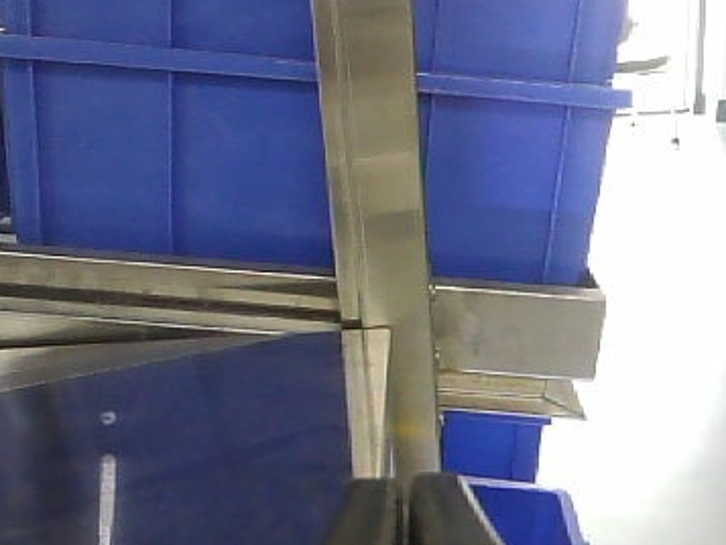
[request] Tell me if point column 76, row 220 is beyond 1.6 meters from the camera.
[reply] no
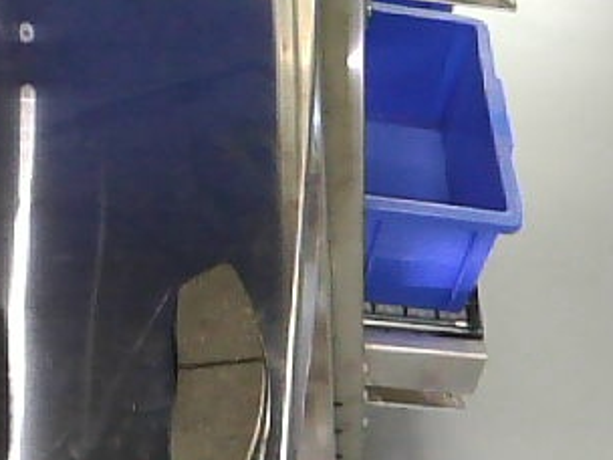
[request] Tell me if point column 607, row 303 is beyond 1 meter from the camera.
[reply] yes
